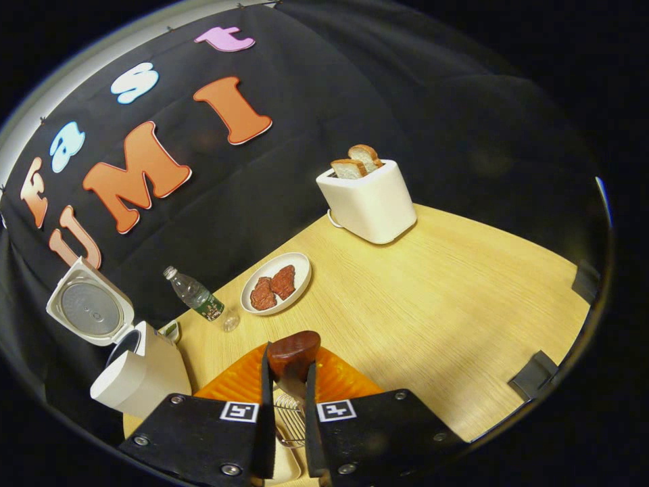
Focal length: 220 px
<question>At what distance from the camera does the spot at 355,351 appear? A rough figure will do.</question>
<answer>283 mm</answer>
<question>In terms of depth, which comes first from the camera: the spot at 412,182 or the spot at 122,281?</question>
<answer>the spot at 122,281</answer>
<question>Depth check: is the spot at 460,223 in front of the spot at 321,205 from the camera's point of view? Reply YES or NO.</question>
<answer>YES</answer>
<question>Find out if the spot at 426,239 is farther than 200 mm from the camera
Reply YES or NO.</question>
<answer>YES</answer>
